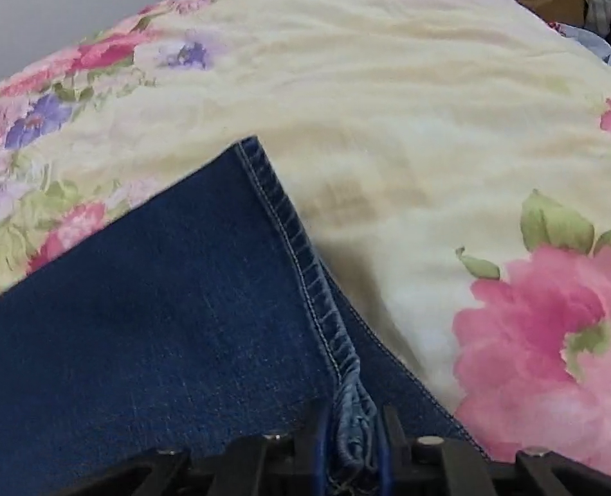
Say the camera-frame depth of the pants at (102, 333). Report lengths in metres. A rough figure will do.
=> Approximately 0.22 meters.
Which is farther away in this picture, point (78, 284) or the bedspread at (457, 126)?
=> The bedspread at (457, 126).
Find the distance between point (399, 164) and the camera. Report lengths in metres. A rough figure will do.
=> Approximately 0.28 meters.
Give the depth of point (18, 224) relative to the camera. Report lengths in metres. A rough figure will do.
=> Approximately 0.34 meters.
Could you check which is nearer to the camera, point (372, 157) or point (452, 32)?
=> Point (372, 157).
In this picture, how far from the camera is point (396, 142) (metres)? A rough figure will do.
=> Approximately 0.30 meters.
